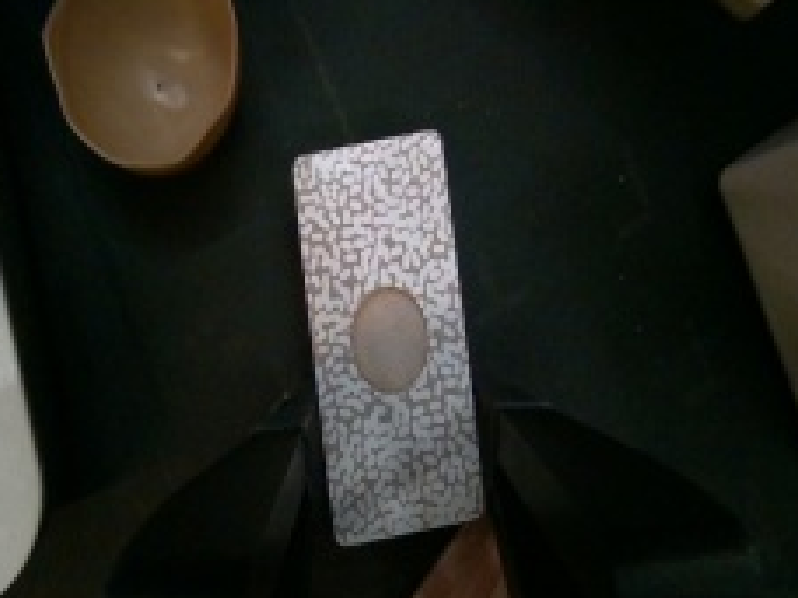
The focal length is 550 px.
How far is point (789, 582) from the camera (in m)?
0.156
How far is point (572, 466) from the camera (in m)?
0.091
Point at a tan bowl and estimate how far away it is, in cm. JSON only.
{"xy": [141, 47], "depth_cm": 13.8}
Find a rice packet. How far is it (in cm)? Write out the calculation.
Position in the image: (386, 340)
Endpoints: (314, 346), (463, 329)
Apparent span = √((463 - 314)² + (346 - 329)²) = 150 px
Actual span ≈ 3.4 cm
Depth = focal length · actual span / apparent span = 550 · 3.4 / 150 = 12.5 cm
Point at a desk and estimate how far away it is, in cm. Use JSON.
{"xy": [586, 208], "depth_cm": 15.6}
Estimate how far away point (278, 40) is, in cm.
15.1
